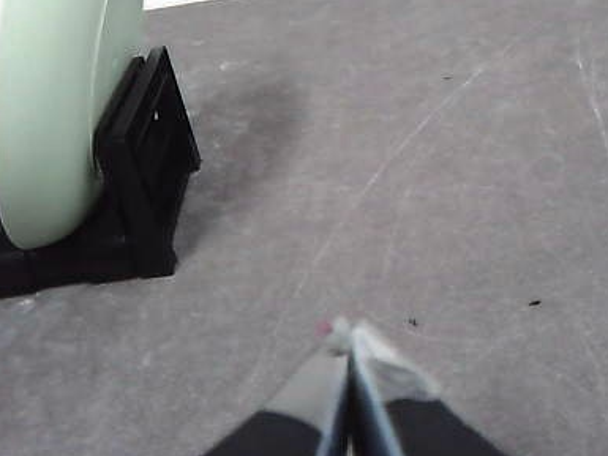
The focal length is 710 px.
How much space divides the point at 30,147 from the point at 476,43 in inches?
14.47

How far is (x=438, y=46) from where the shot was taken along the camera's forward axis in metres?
0.553

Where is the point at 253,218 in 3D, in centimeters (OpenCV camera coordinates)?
(-2.8, -0.5, 40.0)

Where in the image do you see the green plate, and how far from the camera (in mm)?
(63, 44), 289 mm

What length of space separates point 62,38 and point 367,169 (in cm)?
19.1

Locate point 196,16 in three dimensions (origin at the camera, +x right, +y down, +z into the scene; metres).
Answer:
(-0.107, -0.212, 0.716)

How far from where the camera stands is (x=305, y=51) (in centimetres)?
59.5

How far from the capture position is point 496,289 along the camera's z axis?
0.314 m

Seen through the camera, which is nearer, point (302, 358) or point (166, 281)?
point (302, 358)

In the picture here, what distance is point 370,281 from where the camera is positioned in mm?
336

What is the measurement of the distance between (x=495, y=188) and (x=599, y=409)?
0.153m

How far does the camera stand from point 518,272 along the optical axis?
32.0 centimetres

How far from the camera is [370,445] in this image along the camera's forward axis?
0.338ft

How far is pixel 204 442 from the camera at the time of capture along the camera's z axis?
0.278 meters

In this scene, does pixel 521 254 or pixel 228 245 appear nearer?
pixel 521 254

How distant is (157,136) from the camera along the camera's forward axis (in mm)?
391

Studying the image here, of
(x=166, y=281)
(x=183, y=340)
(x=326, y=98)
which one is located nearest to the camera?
(x=183, y=340)

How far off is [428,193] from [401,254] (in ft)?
0.179
